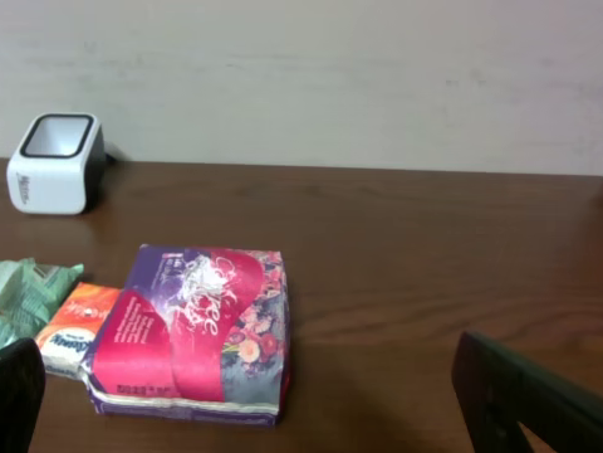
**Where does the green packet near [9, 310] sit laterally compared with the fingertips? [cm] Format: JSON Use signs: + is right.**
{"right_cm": -16.4}

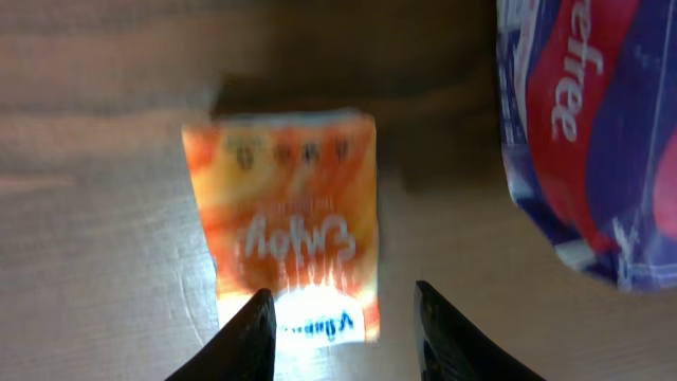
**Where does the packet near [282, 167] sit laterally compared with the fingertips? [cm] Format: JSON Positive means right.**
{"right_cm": -1.4}

